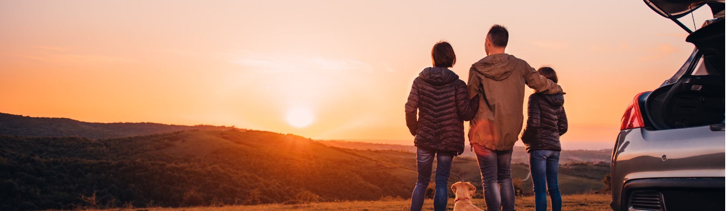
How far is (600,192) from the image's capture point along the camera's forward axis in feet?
85.1

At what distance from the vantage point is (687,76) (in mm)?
3607

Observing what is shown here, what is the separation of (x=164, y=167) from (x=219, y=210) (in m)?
24.2

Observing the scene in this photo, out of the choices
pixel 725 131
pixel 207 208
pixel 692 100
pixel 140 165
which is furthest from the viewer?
pixel 140 165

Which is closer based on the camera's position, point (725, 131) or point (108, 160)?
point (725, 131)

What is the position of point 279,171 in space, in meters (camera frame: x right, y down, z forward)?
(-7.66, 6.03, 43.06)

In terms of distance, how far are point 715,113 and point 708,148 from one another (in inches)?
23.2

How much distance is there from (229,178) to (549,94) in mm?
33510

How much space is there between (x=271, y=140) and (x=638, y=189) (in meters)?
55.4

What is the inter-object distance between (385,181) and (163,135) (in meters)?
24.9

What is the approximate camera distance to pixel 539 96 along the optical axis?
18.4 ft

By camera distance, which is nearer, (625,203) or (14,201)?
(625,203)

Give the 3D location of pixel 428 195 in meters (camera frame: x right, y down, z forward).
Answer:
(2.62, 3.66, 19.19)

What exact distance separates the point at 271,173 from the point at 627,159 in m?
40.4

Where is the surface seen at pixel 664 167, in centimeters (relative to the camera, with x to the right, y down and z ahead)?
(210, 43, 331)

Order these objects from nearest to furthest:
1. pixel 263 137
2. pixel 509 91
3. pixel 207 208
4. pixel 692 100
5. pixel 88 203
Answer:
1. pixel 692 100
2. pixel 509 91
3. pixel 207 208
4. pixel 88 203
5. pixel 263 137

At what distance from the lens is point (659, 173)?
3.34 meters

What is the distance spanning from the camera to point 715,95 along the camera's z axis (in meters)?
3.45

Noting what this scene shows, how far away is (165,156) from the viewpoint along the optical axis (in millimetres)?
41969

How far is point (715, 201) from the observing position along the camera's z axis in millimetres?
3119

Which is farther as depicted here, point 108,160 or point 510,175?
point 108,160

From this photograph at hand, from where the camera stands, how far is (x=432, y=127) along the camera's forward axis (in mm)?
5109

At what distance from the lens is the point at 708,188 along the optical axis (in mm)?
3074
